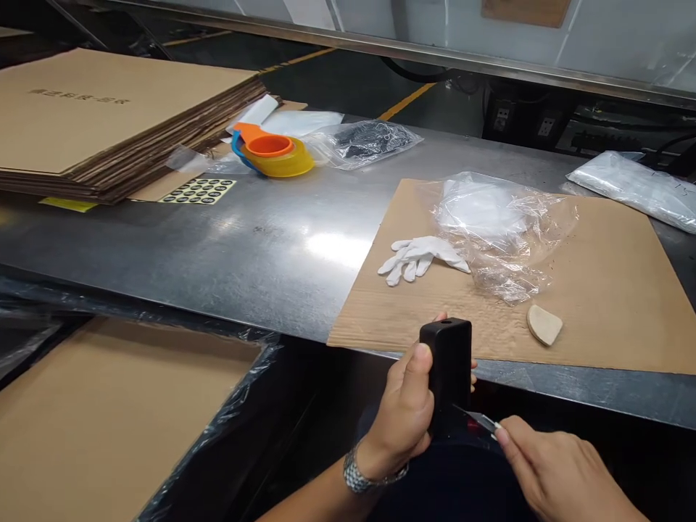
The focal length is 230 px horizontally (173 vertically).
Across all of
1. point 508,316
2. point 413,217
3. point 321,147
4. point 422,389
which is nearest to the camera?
point 422,389

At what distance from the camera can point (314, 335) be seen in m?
0.369

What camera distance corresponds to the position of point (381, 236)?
0.429m

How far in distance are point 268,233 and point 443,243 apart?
0.996ft

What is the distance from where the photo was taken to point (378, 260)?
1.324 feet

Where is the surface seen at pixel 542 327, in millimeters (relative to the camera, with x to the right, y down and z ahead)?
(243, 123, 237)

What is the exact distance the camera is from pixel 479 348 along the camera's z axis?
0.269 m

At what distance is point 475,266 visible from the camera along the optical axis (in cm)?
31.2

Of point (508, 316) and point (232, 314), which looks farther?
point (232, 314)

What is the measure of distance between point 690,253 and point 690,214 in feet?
0.347

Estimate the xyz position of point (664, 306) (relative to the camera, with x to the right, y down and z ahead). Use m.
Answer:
(0.463, 0.098, 0.188)

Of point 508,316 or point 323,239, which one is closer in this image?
point 508,316

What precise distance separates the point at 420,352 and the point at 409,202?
0.372 m

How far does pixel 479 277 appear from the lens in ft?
0.971

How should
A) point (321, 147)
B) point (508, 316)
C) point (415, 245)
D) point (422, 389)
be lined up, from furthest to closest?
1. point (321, 147)
2. point (415, 245)
3. point (508, 316)
4. point (422, 389)

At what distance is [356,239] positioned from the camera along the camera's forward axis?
0.444 meters

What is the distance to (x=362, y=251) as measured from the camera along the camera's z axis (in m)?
0.426

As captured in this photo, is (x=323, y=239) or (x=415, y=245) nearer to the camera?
(x=415, y=245)

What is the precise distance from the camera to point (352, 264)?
416 millimetres

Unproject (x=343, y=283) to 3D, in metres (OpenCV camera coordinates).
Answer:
(-0.005, 0.046, 0.400)

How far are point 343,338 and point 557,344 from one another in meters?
0.293

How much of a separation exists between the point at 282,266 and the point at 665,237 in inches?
28.08

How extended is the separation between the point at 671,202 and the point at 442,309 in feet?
1.810
